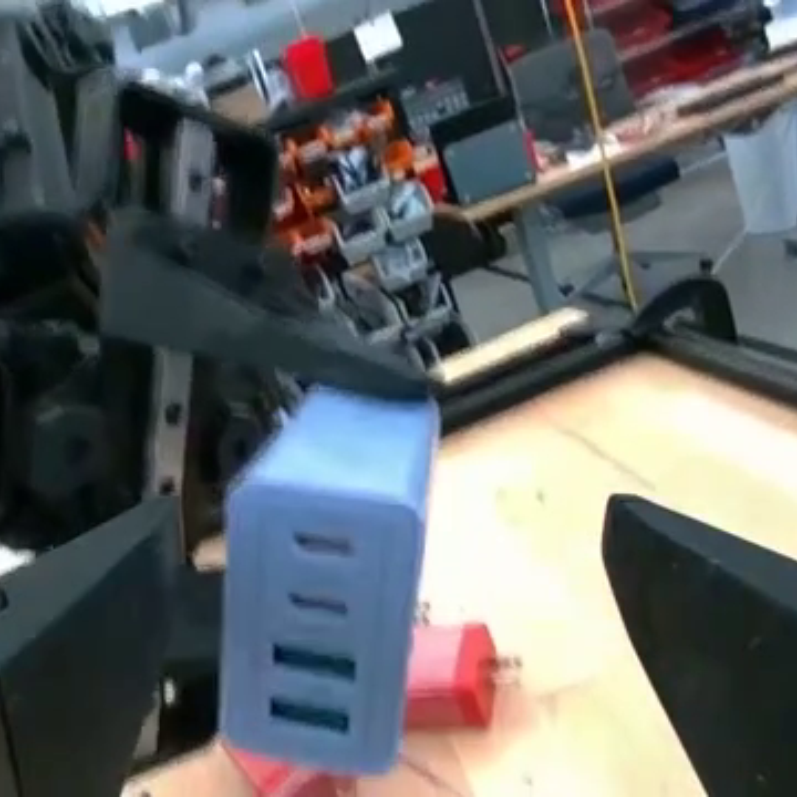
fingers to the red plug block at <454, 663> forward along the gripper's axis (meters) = 0.182
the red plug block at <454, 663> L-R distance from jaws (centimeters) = 5.3 to the right
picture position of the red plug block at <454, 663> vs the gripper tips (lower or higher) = lower
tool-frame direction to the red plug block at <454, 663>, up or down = down
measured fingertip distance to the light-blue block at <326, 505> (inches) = 0.7
